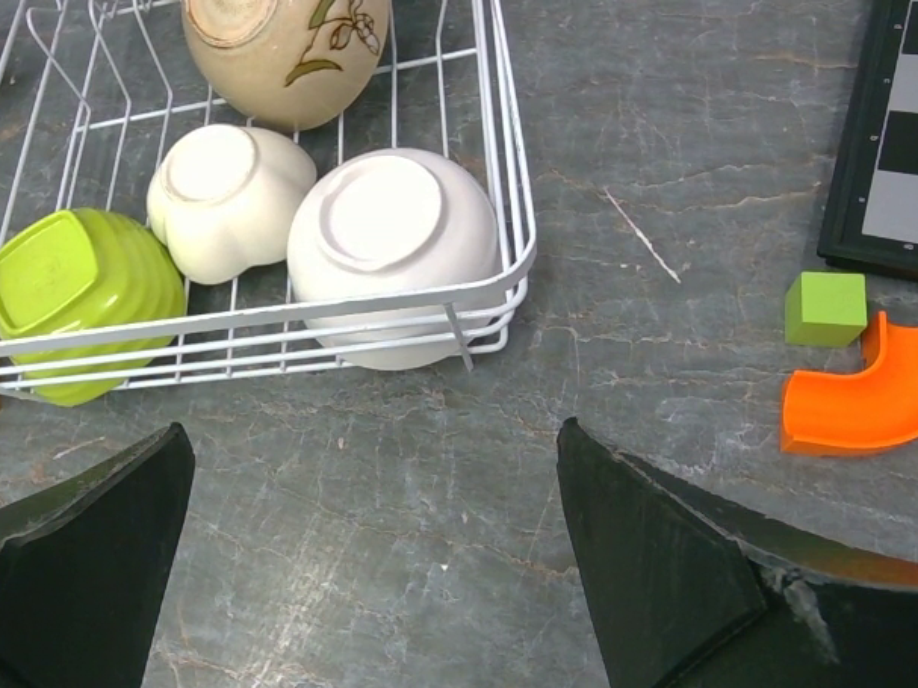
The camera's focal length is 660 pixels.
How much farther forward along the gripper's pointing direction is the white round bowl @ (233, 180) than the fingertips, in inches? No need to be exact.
I'd say 8 inches.
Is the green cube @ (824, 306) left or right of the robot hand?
Right, that's it.
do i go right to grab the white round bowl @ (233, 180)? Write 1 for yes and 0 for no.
0
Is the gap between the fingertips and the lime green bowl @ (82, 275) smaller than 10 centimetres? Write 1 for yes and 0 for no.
0
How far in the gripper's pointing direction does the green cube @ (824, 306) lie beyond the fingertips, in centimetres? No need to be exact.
About 11 centimetres, forward only.
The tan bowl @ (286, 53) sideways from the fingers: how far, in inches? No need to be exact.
Around 2 inches to the left.
